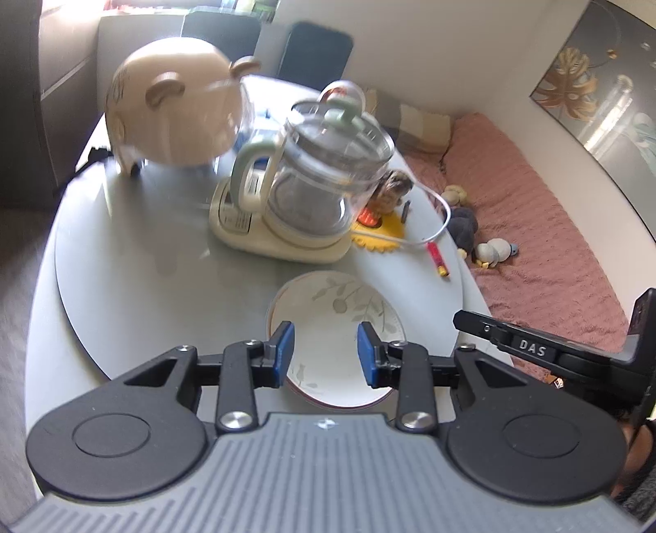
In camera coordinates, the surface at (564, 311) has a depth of 113 cm.
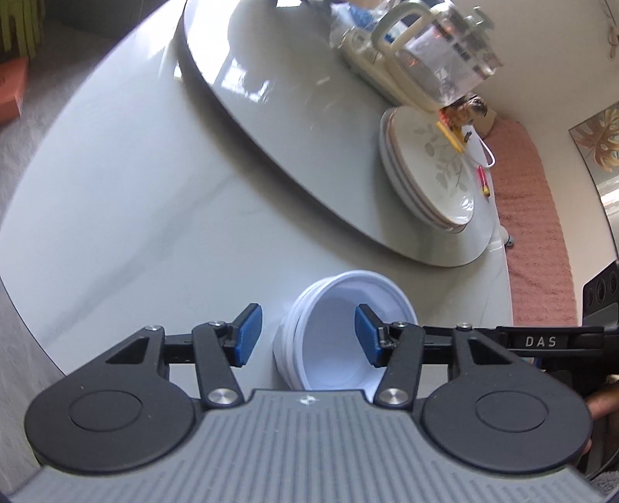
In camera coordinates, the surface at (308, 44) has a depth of 37 cm.
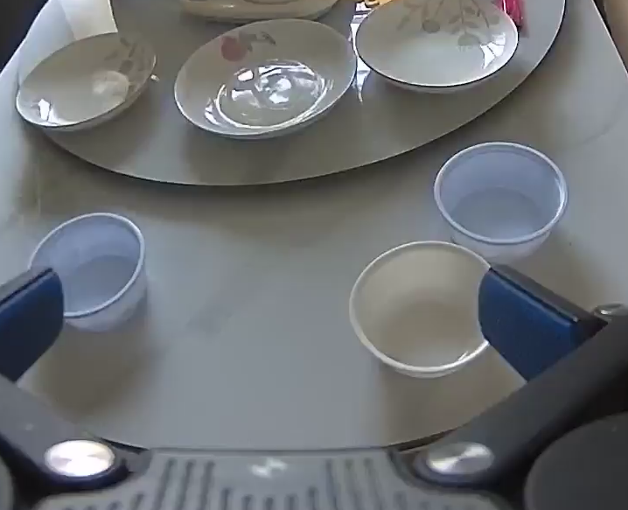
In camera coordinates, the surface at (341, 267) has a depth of 56 cm.
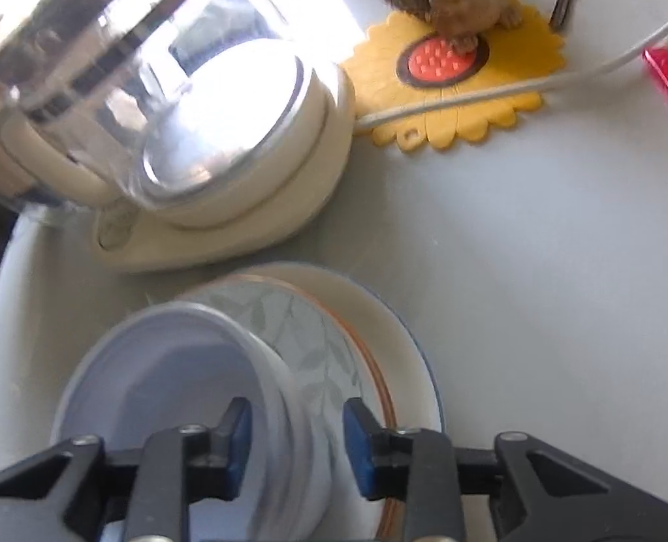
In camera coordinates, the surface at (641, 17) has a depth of 26 cm.
